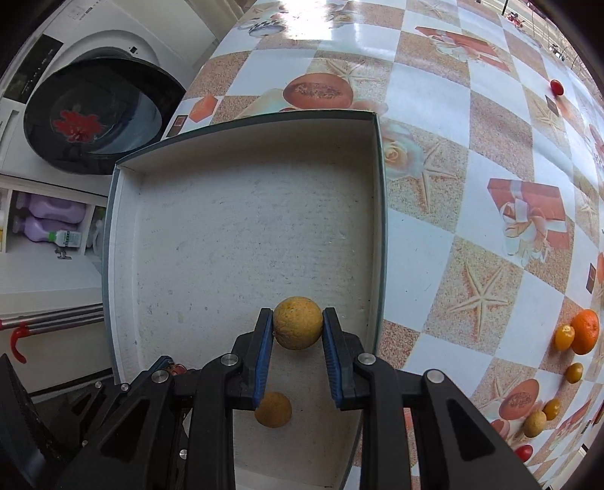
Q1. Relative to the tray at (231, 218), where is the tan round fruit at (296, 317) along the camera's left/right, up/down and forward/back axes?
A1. right by 4.4 centimetres / down by 5.4 centimetres / back by 4.4 centimetres

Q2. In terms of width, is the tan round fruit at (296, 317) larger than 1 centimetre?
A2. yes

